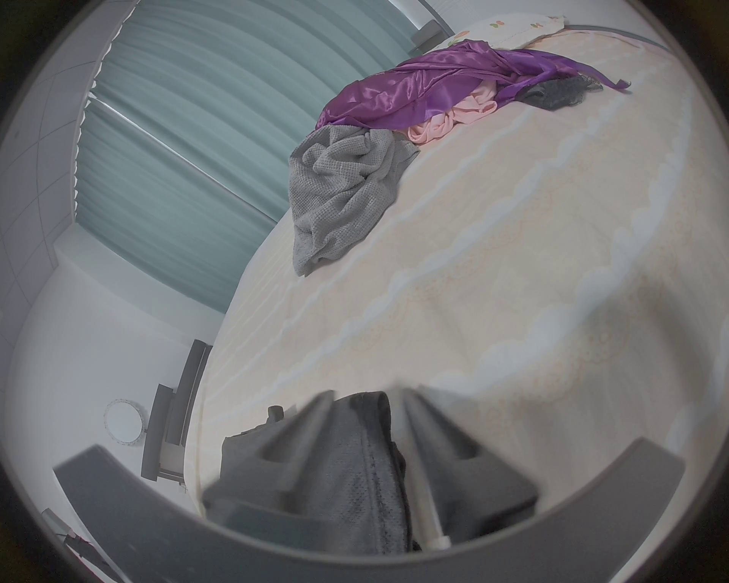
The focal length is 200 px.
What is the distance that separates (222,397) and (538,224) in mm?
574

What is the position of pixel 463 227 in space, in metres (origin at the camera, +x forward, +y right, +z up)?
(0.124, 0.069, 0.044)

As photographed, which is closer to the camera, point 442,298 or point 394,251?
point 442,298

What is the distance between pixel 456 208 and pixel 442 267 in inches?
2.17

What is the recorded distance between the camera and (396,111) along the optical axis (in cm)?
20.8

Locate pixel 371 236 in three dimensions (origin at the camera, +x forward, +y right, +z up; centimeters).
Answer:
(20.4, 0.8, 5.8)

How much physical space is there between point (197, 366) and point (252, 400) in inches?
94.92

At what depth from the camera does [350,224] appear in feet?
0.659

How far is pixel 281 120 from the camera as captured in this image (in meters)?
0.946

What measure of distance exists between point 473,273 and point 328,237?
5.80 inches

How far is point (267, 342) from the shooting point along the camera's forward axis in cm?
28.1

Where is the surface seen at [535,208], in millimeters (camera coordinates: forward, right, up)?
(88, 102, 49)

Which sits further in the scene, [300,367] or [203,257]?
[203,257]

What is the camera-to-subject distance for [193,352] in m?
1.769

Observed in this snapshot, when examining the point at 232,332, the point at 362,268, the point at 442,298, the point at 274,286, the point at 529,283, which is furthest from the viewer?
the point at 232,332

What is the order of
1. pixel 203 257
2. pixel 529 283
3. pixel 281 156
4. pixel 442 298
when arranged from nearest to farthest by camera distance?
pixel 529 283
pixel 442 298
pixel 281 156
pixel 203 257

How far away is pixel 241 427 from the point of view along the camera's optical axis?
22.3 cm

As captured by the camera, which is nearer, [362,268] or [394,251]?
[394,251]

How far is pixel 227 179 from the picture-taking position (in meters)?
1.153

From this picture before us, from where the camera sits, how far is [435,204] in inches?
6.17

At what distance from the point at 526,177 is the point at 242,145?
5.239 ft

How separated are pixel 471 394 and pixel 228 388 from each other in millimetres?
457

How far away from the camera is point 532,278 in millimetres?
78
